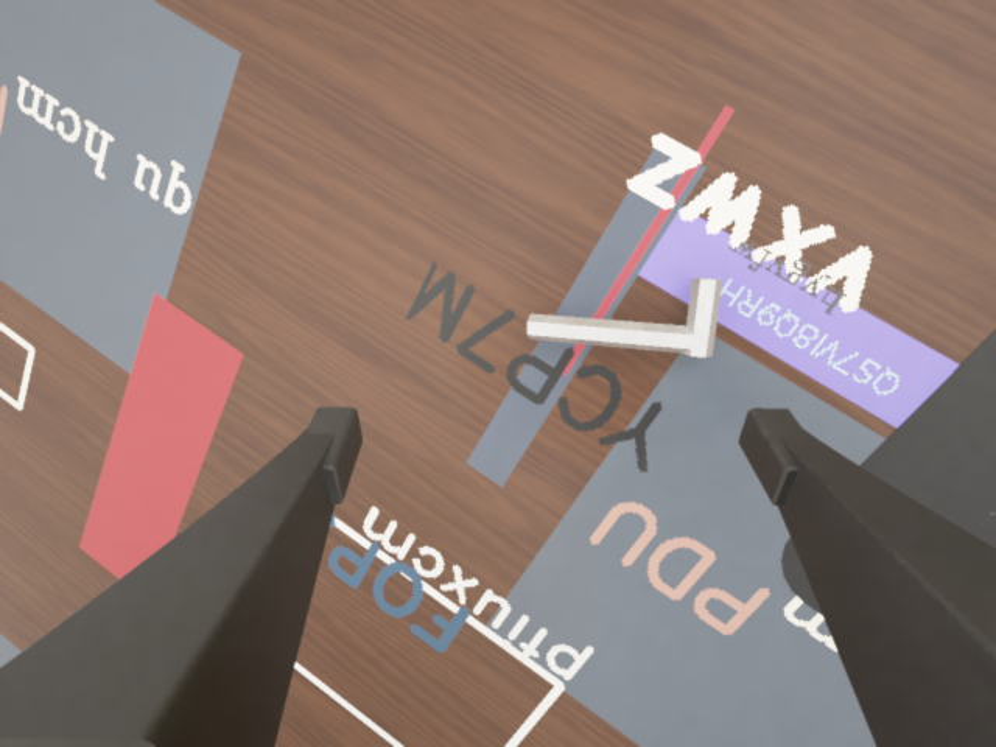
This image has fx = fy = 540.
Looking at this frame, how far are the fingertips from pixel (772, 246)? No need to be exact.
73 millimeters.
hmm, the hex key... left of my hand or right?
Right.
how far forward must the claw go to be level with the hex key
No need to be exact.
36 millimeters.
Check whether the end effector's approach axis comes within 27 millimeters of pixel (659, 425).
No.
Lateral offset, tool tip to pixel (291, 713)? No need to be exact.
Left 94 millimeters.
